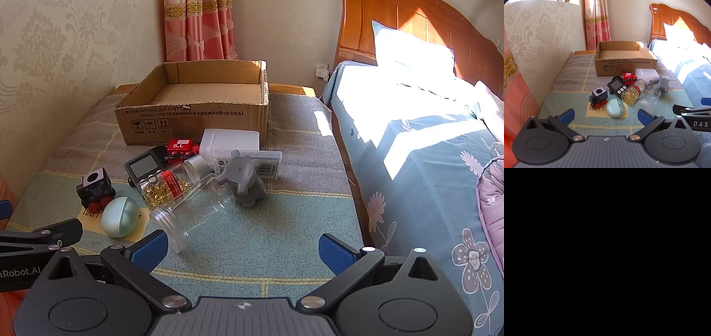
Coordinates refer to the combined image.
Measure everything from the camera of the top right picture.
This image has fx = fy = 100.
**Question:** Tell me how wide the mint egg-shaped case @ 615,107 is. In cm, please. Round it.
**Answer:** 5 centimetres

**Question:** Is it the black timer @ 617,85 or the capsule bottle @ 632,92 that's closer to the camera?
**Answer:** The capsule bottle

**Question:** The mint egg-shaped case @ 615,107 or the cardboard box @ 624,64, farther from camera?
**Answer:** The cardboard box

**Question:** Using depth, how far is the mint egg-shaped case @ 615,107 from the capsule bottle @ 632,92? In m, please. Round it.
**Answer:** 0.07 metres

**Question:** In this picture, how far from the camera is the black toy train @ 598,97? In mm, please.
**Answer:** 262 millimetres

